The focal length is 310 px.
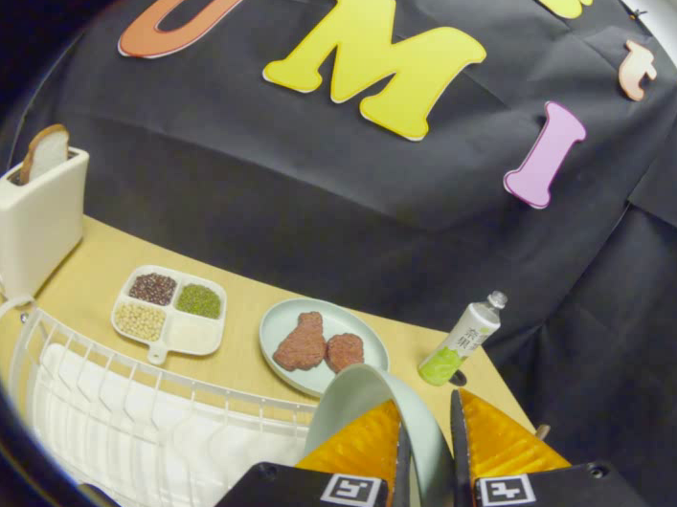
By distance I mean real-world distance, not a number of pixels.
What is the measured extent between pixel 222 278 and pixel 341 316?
0.777 ft

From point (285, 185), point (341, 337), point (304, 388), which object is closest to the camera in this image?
point (304, 388)

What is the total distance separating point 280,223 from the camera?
597 mm

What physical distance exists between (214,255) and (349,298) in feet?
1.049

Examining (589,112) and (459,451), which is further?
(589,112)

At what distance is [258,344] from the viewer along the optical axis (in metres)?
0.430

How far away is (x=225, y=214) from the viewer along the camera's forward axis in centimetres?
57.2

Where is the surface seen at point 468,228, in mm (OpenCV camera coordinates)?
(285, -68, 639)

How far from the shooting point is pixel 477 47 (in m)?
0.433

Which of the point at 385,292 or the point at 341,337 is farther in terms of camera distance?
the point at 385,292

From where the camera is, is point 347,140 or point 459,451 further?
point 347,140

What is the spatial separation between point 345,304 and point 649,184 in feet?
3.328

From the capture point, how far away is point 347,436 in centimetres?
9.8

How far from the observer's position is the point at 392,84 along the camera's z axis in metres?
0.479

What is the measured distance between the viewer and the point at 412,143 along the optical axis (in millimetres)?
543

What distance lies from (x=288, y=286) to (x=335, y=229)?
17.8 centimetres

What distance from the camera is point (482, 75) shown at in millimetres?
470

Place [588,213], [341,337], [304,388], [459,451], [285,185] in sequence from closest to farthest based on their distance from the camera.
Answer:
1. [459,451]
2. [304,388]
3. [341,337]
4. [285,185]
5. [588,213]

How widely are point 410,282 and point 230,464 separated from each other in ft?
1.894

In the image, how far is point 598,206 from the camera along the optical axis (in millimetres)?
629

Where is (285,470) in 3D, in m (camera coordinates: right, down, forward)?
(-0.023, 0.070, 0.068)

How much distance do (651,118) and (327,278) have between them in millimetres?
1123

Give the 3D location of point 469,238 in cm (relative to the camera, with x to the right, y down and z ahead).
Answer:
(29.4, -4.1, 65.3)
